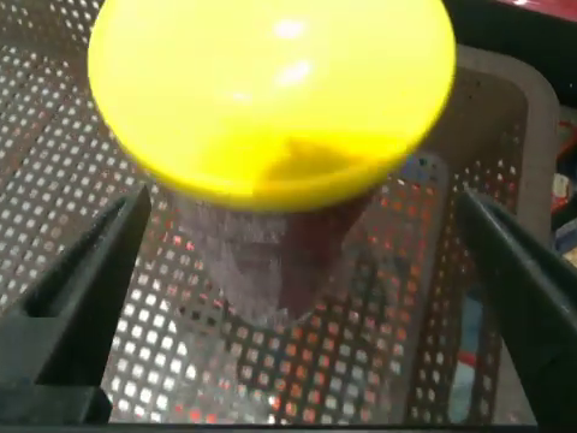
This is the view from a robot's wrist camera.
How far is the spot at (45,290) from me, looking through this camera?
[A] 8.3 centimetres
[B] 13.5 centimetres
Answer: [A]
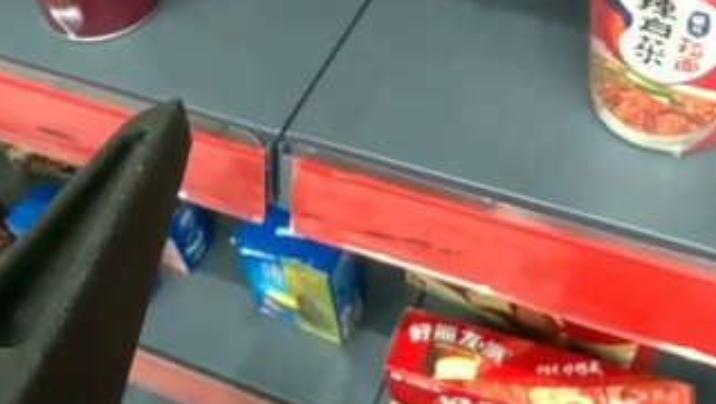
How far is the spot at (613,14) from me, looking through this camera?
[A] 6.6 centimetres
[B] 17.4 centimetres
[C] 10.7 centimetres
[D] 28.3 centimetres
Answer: [D]
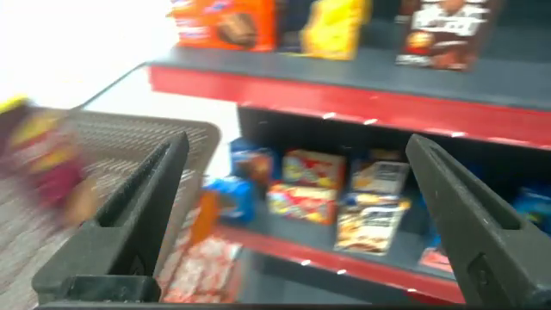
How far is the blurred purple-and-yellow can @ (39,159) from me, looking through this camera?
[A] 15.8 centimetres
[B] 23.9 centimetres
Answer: [B]
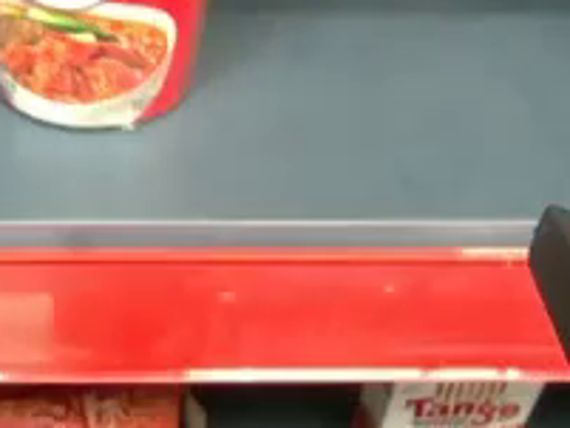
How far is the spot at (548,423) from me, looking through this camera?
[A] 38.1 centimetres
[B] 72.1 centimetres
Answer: [B]
